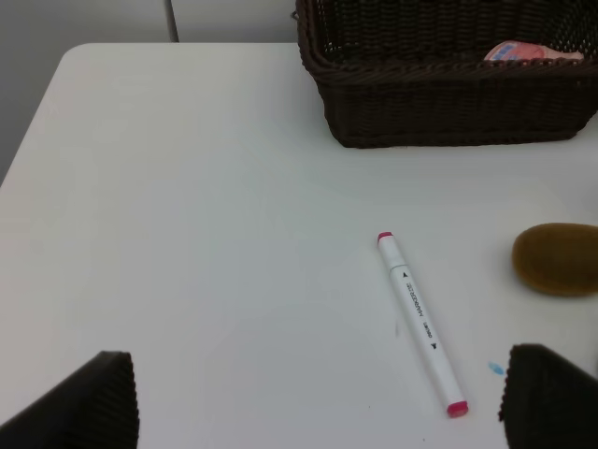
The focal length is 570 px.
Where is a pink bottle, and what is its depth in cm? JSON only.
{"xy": [528, 51], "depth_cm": 59.9}
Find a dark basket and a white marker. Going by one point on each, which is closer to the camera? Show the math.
Dark basket: pixel (448, 112), depth ≈ 51.5 cm
White marker: pixel (420, 323), depth ≈ 40.4 cm
Depths: 40.4 < 51.5
Answer: white marker
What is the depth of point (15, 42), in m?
0.730
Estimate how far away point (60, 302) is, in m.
0.435
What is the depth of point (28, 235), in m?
0.480
